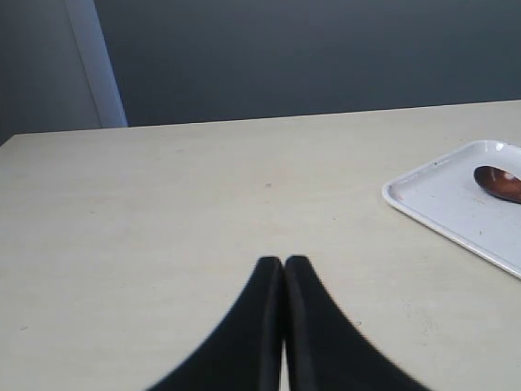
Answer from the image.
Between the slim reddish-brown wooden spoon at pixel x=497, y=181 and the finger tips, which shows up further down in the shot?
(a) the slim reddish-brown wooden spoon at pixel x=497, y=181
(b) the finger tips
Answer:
b
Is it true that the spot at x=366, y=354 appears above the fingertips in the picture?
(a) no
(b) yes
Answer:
a
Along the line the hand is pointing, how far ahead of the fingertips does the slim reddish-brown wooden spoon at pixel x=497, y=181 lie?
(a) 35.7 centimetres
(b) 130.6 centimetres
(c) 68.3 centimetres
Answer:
a
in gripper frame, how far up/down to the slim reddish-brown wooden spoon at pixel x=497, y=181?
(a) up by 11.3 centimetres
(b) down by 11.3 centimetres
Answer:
b
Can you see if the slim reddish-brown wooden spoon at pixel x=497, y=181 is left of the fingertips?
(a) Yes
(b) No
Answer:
b
